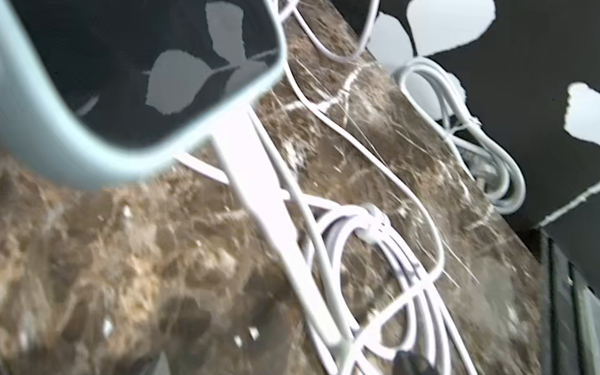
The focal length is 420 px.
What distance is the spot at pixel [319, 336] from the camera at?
approx. 18.0 centimetres
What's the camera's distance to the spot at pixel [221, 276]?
approx. 16.4 centimetres
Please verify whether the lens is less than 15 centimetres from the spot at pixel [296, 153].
no
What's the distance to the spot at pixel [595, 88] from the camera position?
approx. 40.7 centimetres
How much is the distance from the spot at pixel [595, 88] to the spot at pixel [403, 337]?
approx. 33.8 centimetres
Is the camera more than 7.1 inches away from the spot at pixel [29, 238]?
no
